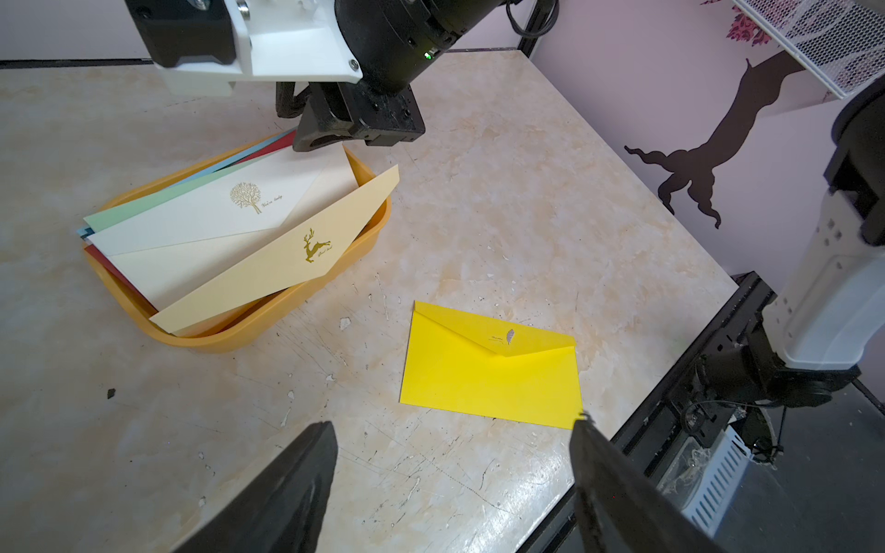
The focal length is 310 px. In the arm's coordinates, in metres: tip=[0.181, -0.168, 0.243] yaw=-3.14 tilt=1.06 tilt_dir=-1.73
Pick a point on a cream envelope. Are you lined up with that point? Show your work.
Cream envelope: at (311, 179)
Going straight down, the gripper lands at: (376, 463)
Error right in the image ≈ -0.099 m
Error up in the image ≈ 0.229 m
Image right, in the arm's axes = (cos(yaw), sin(yaw)) = (cos(-3.14), sin(-3.14)) = (-1.000, -0.002)
Image up, in the arm's axes = (-sin(yaw), cos(yaw)) = (0.002, -1.000)
Move = error right * image right + error up * image up = -0.099 * (-1.000, -0.002) + 0.229 * (0.002, -1.000) = (0.099, -0.229) m
Target = tip + move = (0.181, -0.168) + (0.099, -0.229) = (0.280, -0.397) m
Distance to move = sqrt(0.099^2 + (-0.229)^2) = 0.249 m
Lined up (within 0.02 m)? 0.249 >= 0.02, so no
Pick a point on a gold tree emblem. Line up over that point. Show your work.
Gold tree emblem: at (244, 192)
Going straight down, the gripper lands at: (376, 463)
Error right in the image ≈ -0.148 m
Error up in the image ≈ 0.193 m
Image right, in the arm's axes = (cos(yaw), sin(yaw)) = (cos(-3.14), sin(-3.14)) = (-1.000, -0.002)
Image up, in the arm's axes = (-sin(yaw), cos(yaw)) = (0.002, -1.000)
Move = error right * image right + error up * image up = -0.148 * (-1.000, -0.002) + 0.193 * (0.002, -1.000) = (0.148, -0.193) m
Target = tip + move = (0.181, -0.168) + (0.148, -0.193) = (0.329, -0.361) m
Distance to move = sqrt(0.148^2 + (-0.193)^2) = 0.243 m
Lined up already (within 0.02 m)? 0.243 >= 0.02, so no
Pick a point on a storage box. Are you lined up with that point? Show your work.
Storage box: at (228, 331)
Going straight down, the gripper lands at: (376, 463)
Error right in the image ≈ -0.132 m
Error up in the image ≈ 0.083 m
Image right, in the arm's axes = (cos(yaw), sin(yaw)) = (cos(-3.14), sin(-3.14)) = (-1.000, -0.002)
Image up, in the arm's axes = (-sin(yaw), cos(yaw)) = (0.002, -1.000)
Move = error right * image right + error up * image up = -0.132 * (-1.000, -0.002) + 0.083 * (0.002, -1.000) = (0.132, -0.083) m
Target = tip + move = (0.181, -0.168) + (0.132, -0.083) = (0.313, -0.251) m
Distance to move = sqrt(0.132^2 + (-0.083)^2) = 0.156 m
Lined up (within 0.02 m)? 0.156 >= 0.02, so no
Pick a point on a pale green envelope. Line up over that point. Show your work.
Pale green envelope: at (103, 220)
Going straight down, the gripper lands at: (376, 463)
Error right in the image ≈ -0.230 m
Error up in the image ≈ 0.144 m
Image right, in the arm's axes = (cos(yaw), sin(yaw)) = (cos(-3.14), sin(-3.14)) = (-1.000, -0.002)
Image up, in the arm's axes = (-sin(yaw), cos(yaw)) = (0.002, -1.000)
Move = error right * image right + error up * image up = -0.230 * (-1.000, -0.002) + 0.144 * (0.002, -1.000) = (0.230, -0.144) m
Target = tip + move = (0.181, -0.168) + (0.230, -0.144) = (0.411, -0.312) m
Distance to move = sqrt(0.230^2 + (-0.144)^2) = 0.271 m
Lined up already (within 0.02 m)? 0.271 >= 0.02, so no
